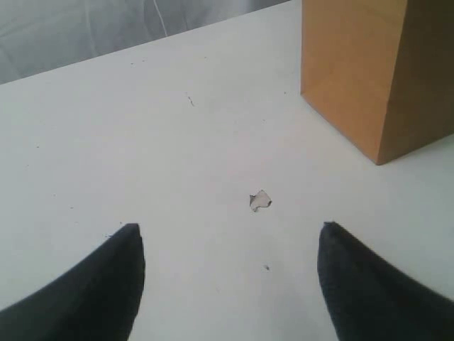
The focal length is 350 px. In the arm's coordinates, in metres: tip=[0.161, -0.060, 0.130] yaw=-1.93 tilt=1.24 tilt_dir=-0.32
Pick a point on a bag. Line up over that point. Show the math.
Bag: pixel (369, 71)
Spot straight below the gripper: below the picture
Gap right in the picture ~ 0.113 m
Gap up in the picture ~ 0.199 m
Picture right, in the arm's axes = (cos(yaw), sin(yaw)) = (cos(-1.93), sin(-1.93)) = (-0.352, -0.936)
Picture up, in the arm's axes = (-sin(yaw), cos(yaw)) = (0.936, -0.352)
Move = gap right * picture right + gap up * picture up = 0.113 * (-0.352, -0.936) + 0.199 * (0.936, -0.352) = (0.146, -0.176) m
New position = tip + move = (0.161, -0.060) + (0.146, -0.176) = (0.307, -0.236) m
Distance to move = sqrt(0.146**2 + (-0.176)**2) = 0.229 m
Lined up before the move (within 0.02 m)? 0.229 >= 0.02, so no
